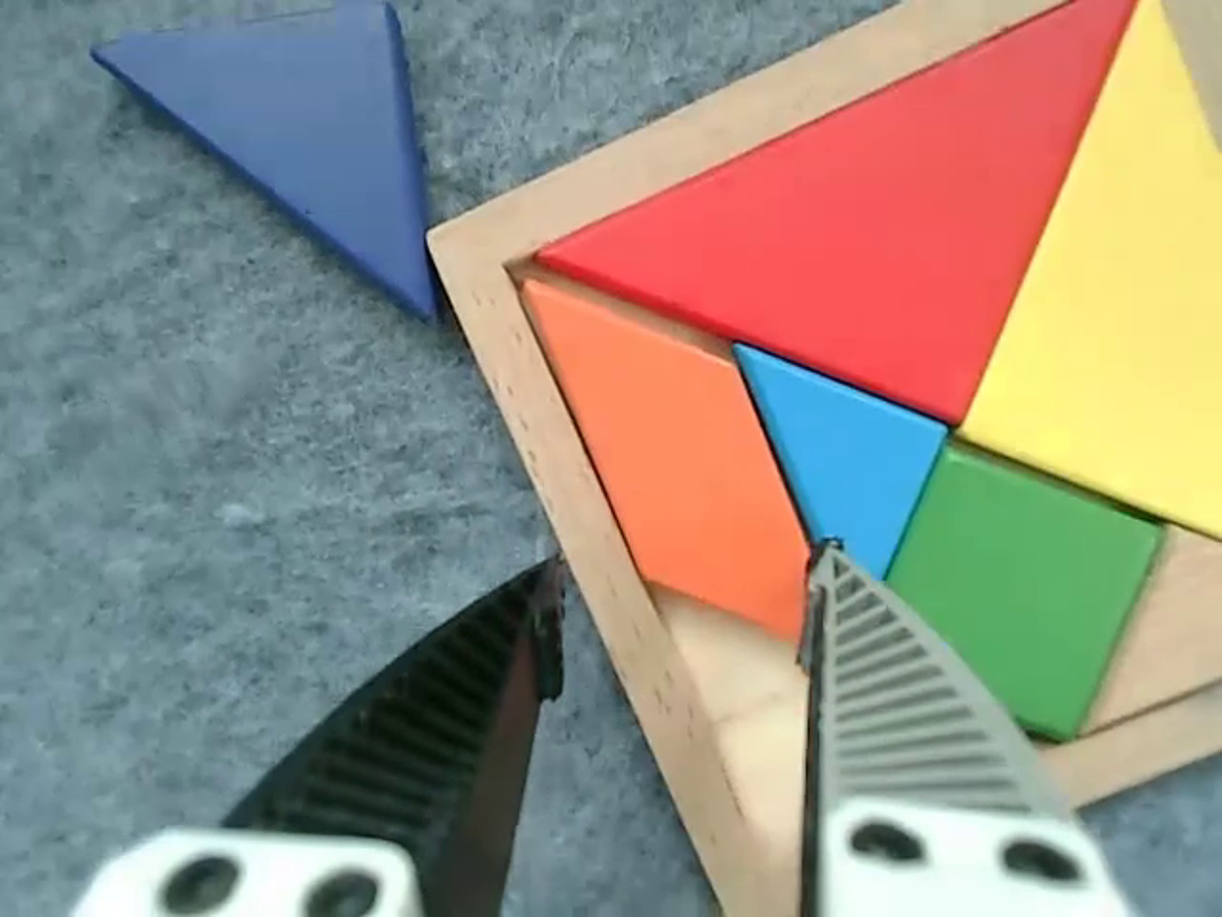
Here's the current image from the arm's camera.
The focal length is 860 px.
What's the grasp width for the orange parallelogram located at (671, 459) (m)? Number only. 0.025
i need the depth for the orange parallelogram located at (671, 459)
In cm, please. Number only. 12.9
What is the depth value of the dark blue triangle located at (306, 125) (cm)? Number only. 12.8
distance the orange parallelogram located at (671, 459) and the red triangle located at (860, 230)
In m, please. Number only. 0.043
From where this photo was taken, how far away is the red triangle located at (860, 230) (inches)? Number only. 4.9
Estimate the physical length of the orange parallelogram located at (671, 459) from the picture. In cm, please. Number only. 5.3
